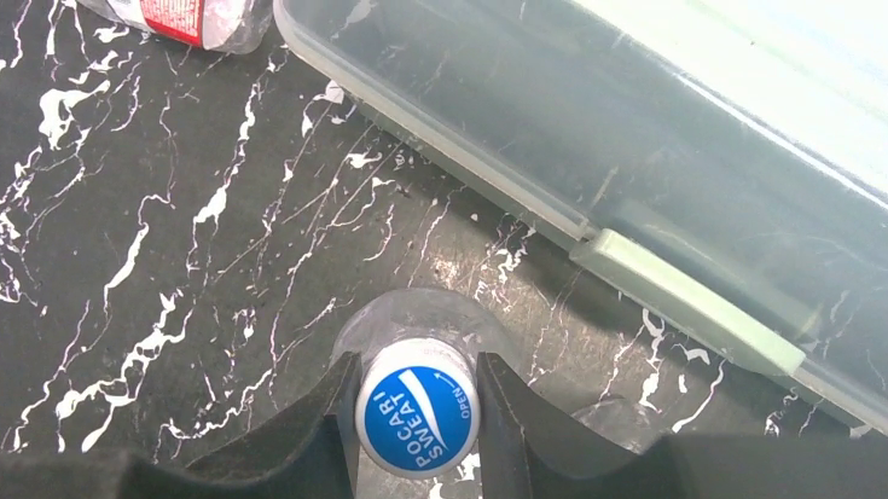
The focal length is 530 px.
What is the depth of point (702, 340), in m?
0.214
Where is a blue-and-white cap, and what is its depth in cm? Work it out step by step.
Pixel: (416, 413)
Edge pixels: (417, 338), (417, 477)
Size in the image = 477 - 338 = 139 px
Physical size ≈ 3.2 cm
Distance = focal length · physical size / size in the image = 530 · 3.2 / 139 = 12.2 cm
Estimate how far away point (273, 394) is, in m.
0.337
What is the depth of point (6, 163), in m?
0.347
